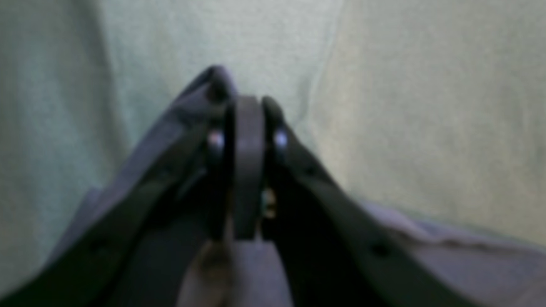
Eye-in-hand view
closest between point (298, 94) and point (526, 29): Point (298, 94).
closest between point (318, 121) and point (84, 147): Point (84, 147).
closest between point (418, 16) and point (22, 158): Point (22, 158).
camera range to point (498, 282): 18.5 cm.
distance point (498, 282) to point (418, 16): 13.9 cm.
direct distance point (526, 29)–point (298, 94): 12.9 cm.
